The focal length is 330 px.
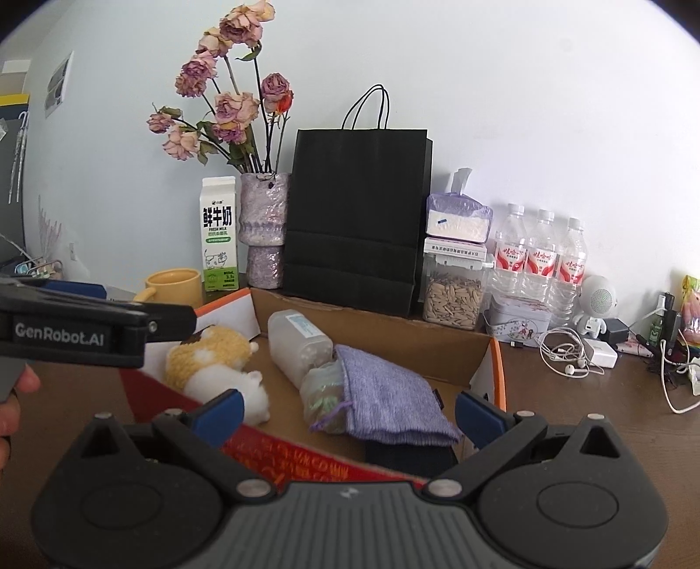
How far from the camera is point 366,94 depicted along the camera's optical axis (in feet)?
1.69

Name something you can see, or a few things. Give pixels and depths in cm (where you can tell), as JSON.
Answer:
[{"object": "purple fabric pouch", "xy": [390, 398], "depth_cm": 25.3}, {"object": "yellow mug", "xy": [173, 285], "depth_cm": 42.7}, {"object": "small greenish bag", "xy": [324, 390], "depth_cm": 26.5}, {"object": "open cardboard box", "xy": [442, 346], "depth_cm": 36.3}, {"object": "clear plastic jar", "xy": [298, 346]}]

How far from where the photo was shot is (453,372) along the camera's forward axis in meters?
0.37

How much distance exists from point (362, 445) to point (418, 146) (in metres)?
0.44

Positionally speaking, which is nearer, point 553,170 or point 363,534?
point 363,534

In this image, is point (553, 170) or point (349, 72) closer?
point (553, 170)

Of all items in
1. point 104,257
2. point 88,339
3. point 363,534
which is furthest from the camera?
point 104,257

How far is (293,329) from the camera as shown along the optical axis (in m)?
0.34

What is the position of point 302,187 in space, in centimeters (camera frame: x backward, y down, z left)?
(-56.5, -23.7, 9.0)

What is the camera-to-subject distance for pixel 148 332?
0.13 m

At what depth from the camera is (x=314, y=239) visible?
58.8 cm

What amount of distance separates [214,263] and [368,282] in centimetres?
31.1

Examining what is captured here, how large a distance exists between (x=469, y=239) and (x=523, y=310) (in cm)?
14.6

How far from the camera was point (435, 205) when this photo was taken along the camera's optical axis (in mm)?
469

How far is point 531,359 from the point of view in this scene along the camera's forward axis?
0.45m

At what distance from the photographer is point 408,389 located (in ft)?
0.92

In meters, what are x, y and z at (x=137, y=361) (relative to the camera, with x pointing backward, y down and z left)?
(-0.110, 0.019, 0.086)

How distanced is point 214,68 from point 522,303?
675 millimetres
